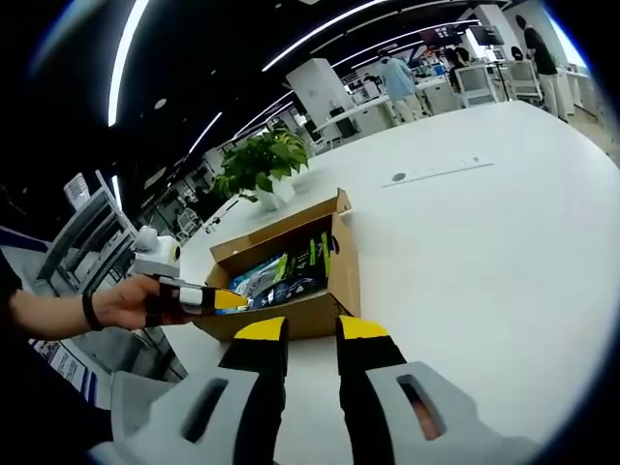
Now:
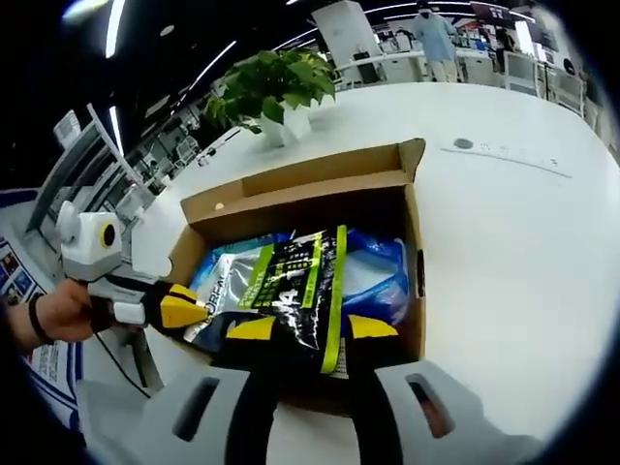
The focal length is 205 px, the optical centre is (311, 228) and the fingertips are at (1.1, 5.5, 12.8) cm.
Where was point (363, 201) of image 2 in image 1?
[314, 228]
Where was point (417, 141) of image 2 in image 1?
[341, 192]
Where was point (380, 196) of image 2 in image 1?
[320, 224]
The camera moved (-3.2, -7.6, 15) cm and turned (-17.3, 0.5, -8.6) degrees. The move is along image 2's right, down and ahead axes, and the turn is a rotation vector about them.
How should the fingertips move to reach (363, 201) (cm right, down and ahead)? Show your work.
Match in image 1: (314, 228)
Lens distortion: small
With the camera's turn undone = (314, 228) rotated by (17.3, -0.5, 8.6) degrees = (317, 165)
Shift in x = 317 − 363 = -46 px
Pixels from centre = 317 − 311 = 6 px
Depth = (focal length × move right − pixels from centre × move ahead) / shift = (205 × (-3.2) − 6 × 15) / (-46) = (-656 − 90) / (-46) = -746 / (-46) = 16.2 cm
Right of the camera ≈ 4.3 cm
Down from the camera ≈ -2.3 cm
Offset = (right, down, depth) − fingertips = (4.3, -2.3, 16.2) − (1.1, 5.5, 12.8) = (3.2, -7.8, 3.4) cm
Is that point where the fingertips would close? no
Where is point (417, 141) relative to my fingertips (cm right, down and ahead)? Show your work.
Match in image 1: (341, 192)
Lens distortion: too large to triangulate
Estimated depth ≈ 14.3 cm
Right of the camera ≈ 8.8 cm
Down from the camera ≈ -7.3 cm
Offset = (right, down, depth) − fingertips = (8.8, -7.3, 14.3) − (1.1, 5.5, 12.8) = (7.7, -12.8, 1.5) cm
Is that point where the fingertips would close? no
